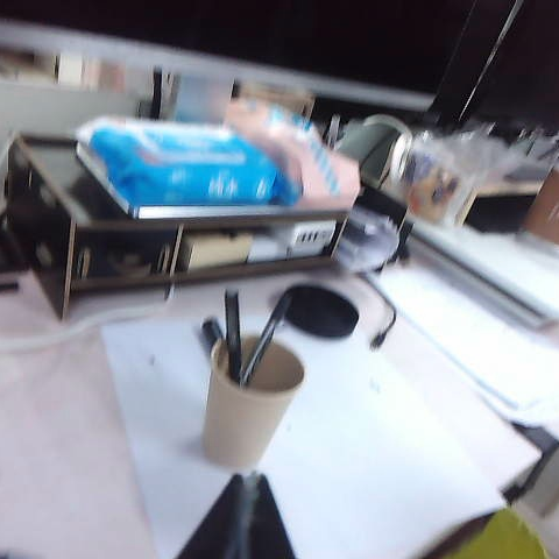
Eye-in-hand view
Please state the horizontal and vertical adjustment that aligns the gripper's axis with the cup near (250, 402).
Left 1.2 inches / down 7.1 inches.
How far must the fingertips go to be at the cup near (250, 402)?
11.4 inches.
